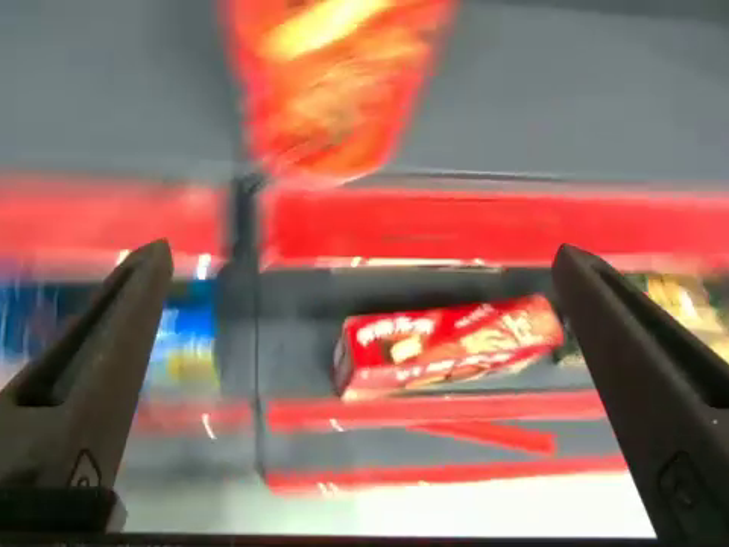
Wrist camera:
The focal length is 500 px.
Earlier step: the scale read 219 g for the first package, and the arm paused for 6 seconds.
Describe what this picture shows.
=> A gripper's two dark fingers face grey shelves with red edge strips, holding packaged goods.
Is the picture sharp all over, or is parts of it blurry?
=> Much of the picture is blurry, especially toward the top and the sides.
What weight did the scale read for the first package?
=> The scale read 219 g.
Is the red box at (445,348) nearer to the point the photo was taken from than the point at (333,76)? (Y/N)
=> N.
how far apart the spot at (120,155) and the point at (333,76)
Measure in centimetres.
=> 10.7 centimeters.
Measure the red box at (445,348) to the spot at (63,462), straight line. Measure in centimetres.
=> 46.5 centimeters.
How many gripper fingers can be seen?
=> Two fingers
Can you tell how far the spot at (644,189) is from the camera (centimetres)?
=> 25.5 centimeters.
